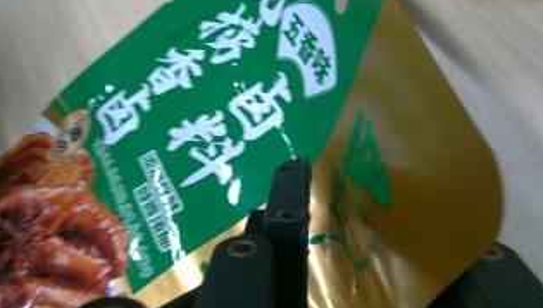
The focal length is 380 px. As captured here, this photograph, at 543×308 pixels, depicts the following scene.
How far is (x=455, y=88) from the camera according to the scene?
0.118m

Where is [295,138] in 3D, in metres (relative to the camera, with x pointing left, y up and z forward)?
(-0.009, 0.005, 0.131)

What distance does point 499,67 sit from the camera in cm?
11.5

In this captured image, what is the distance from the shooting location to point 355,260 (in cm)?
10.9

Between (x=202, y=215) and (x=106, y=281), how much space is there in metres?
0.042

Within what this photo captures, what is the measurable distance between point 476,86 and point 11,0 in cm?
24.8

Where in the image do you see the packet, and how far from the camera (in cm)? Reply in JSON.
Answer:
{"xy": [199, 117], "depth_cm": 14.2}

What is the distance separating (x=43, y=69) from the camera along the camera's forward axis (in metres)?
0.200

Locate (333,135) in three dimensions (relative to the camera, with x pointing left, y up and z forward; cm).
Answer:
(-2.1, 0.6, 12.6)

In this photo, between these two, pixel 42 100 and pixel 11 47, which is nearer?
pixel 42 100

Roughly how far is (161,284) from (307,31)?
0.104 metres

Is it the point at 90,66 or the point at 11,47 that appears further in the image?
the point at 11,47

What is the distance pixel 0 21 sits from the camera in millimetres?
225

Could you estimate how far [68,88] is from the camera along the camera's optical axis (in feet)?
0.575

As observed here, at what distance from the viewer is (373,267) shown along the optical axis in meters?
0.082

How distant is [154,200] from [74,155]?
0.046m

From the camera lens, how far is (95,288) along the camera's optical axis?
13.8 centimetres
